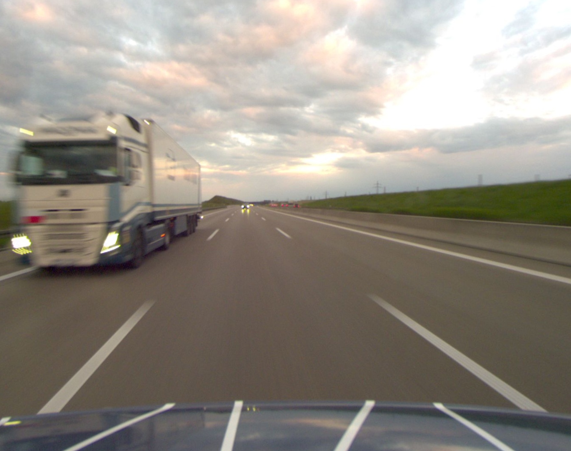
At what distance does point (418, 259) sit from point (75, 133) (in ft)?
31.2

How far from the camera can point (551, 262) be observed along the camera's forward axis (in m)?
9.50

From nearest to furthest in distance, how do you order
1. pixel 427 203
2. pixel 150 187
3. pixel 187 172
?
pixel 150 187 < pixel 187 172 < pixel 427 203

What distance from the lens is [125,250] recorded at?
27.3ft

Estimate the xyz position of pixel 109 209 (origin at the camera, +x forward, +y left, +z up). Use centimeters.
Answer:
(795, 383, 35)

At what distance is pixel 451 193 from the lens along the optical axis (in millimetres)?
65052

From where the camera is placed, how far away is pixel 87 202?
787cm

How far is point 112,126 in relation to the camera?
8394 mm

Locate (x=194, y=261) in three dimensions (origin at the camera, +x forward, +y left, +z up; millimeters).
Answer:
(11092, 2724, -1031)

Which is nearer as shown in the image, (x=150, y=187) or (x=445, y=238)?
(x=150, y=187)

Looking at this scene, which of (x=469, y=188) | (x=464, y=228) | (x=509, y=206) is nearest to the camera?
(x=464, y=228)

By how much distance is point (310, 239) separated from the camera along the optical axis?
17.7 m

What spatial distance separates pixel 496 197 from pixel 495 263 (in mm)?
46052

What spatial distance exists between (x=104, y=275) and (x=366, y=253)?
314 inches

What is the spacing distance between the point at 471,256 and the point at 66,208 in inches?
421

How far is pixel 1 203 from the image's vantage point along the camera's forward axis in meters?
18.6

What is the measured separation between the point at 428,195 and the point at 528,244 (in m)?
65.9

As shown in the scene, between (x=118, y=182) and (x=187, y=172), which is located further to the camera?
(x=187, y=172)

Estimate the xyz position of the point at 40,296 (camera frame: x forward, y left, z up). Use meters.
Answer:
(6.96, 4.71, -1.35)

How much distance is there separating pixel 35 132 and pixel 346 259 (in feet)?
28.4

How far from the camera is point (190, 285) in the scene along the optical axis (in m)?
7.85

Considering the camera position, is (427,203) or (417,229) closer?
(417,229)

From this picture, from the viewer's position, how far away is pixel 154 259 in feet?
38.2
